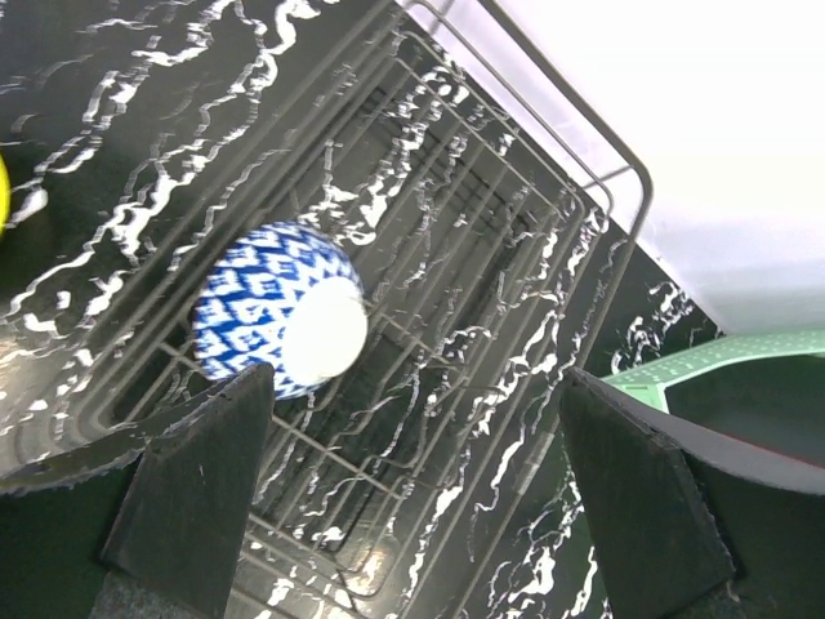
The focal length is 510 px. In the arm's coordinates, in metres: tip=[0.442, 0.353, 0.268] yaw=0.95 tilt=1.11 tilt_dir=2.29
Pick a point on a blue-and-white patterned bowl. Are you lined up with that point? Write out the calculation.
Blue-and-white patterned bowl: pixel (279, 303)
Spot straight below the gripper: (293, 397)
Gap right in the image ≈ -0.017 m
Gap up in the image ≈ 0.050 m
Image right, in the arm's axes = (cos(yaw), sin(yaw)) = (cos(0.95), sin(0.95)) = (0.582, 0.813)
Image up, in the arm's axes = (-sin(yaw), cos(yaw)) = (-0.813, 0.582)
Move = gap right · image right + gap up · image up = -0.017 · (0.582, 0.813) + 0.050 · (-0.813, 0.582) = (-0.051, 0.015) m
Target = tip + move = (0.442, 0.353) + (-0.051, 0.015) = (0.391, 0.368) m
Length of the move = √((-0.051)² + 0.015²) = 0.053 m
Lined up (within 0.02 m)? 0.053 ≥ 0.02, so no
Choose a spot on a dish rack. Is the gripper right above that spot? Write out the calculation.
Dish rack: pixel (462, 226)
Spot straight below the gripper: (293, 397)
Gap right in the image ≈ 0.162 m
Gap up in the image ≈ 0.159 m
Image right, in the arm's axes = (cos(yaw), sin(yaw)) = (cos(0.95), sin(0.95)) = (0.582, 0.813)
Image up, in the arm's axes = (-sin(yaw), cos(yaw)) = (-0.813, 0.582)
Move = gap right · image right + gap up · image up = 0.162 · (0.582, 0.813) + 0.159 · (-0.813, 0.582) = (-0.035, 0.224) m
Target = tip + move = (0.442, 0.353) + (-0.035, 0.224) = (0.407, 0.577) m
Length of the move = √((-0.035)² + 0.224²) = 0.227 m
Lined up (within 0.02 m)? 0.227 ≥ 0.02, so no
